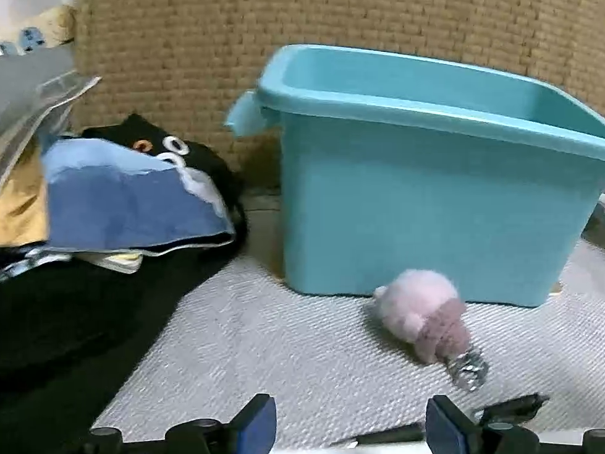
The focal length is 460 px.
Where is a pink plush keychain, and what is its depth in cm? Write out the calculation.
Pixel: (423, 308)
Edge pixels: (399, 275), (471, 390)
Size in pixels = sqrt((471 - 399)^2 + (390 - 275)^2) = 136 px
Actual size ≈ 8.6 cm
Distance from the camera = focal length * actual size / size in pixels = 460 * 8.6 / 136 = 29.1 cm
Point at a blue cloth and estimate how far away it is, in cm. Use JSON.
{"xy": [114, 197], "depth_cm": 30.8}
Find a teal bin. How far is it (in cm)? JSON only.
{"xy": [464, 172], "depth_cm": 27.3}
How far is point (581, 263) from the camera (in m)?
0.43
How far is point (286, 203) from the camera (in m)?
0.30
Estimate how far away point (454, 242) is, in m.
0.31
